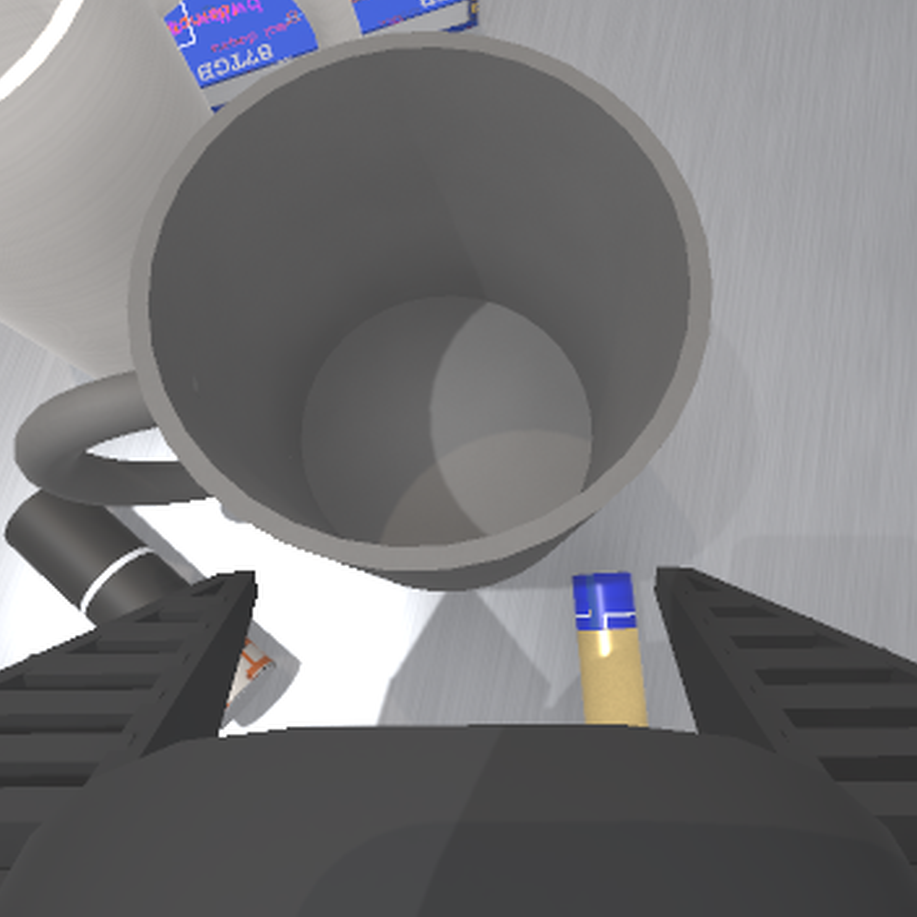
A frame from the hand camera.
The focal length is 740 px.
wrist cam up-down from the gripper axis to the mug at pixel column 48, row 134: Up 2.4 inches.
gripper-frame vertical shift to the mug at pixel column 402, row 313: Up 0.5 inches.
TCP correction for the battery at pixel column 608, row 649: Right 1.4 inches and down 1.9 inches.
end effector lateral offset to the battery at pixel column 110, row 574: Left 3.1 inches.
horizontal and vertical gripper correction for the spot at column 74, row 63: Left 2.2 inches and up 2.8 inches.
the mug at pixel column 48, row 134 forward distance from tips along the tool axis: 1.0 inches.
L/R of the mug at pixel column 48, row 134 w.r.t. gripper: Left.
